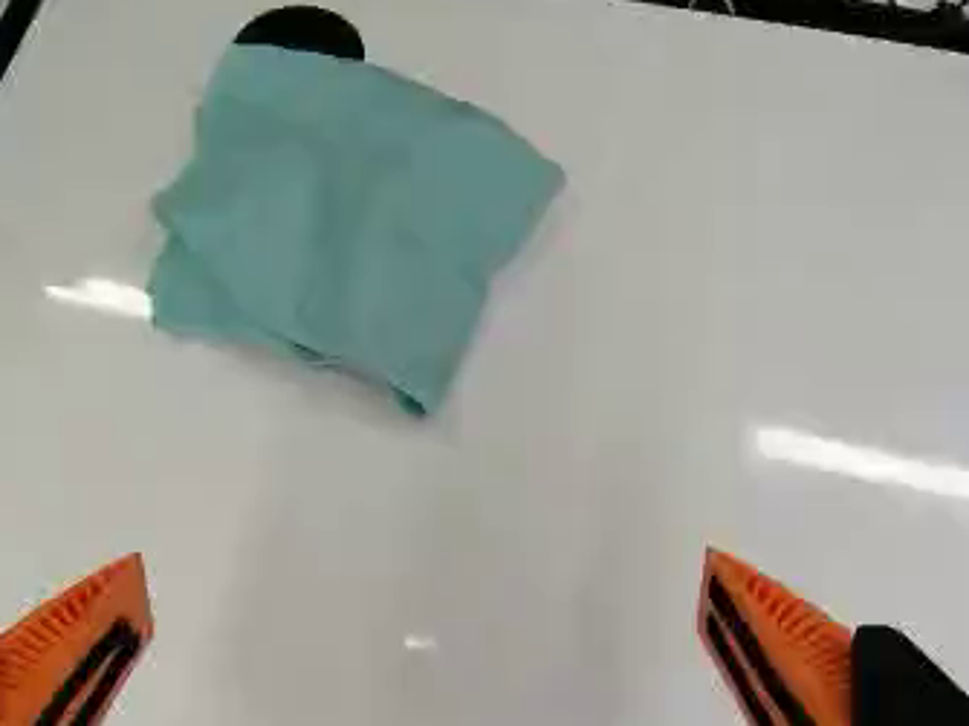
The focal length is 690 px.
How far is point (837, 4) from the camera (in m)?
0.473
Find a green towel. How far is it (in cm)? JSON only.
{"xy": [345, 209], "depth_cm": 38.5}
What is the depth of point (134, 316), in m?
0.390
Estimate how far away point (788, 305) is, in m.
0.398
